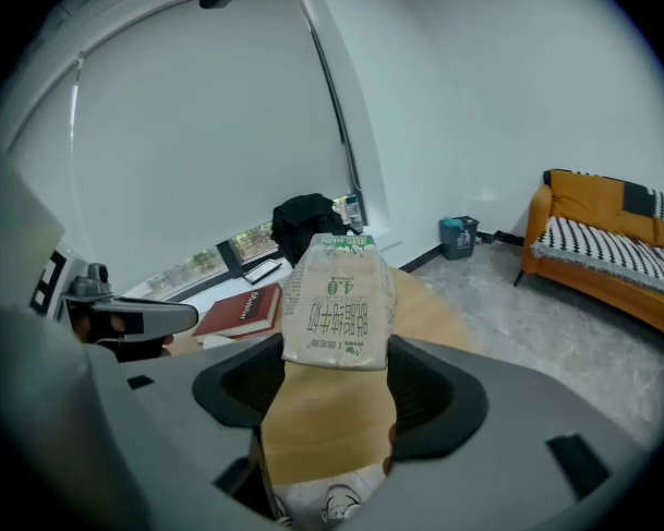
**Give me the range from the camera to the spot at pixel (x=467, y=137).**
36.2 in

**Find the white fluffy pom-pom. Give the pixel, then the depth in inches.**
white fluffy pom-pom not visible

**At what distance from the camera does the spot at pixel (x=444, y=184) appear?**
39.4 in

**Give a pixel on the milk carton, and its distance along the optical axis in inches.**
(x=338, y=299), 3.7 in

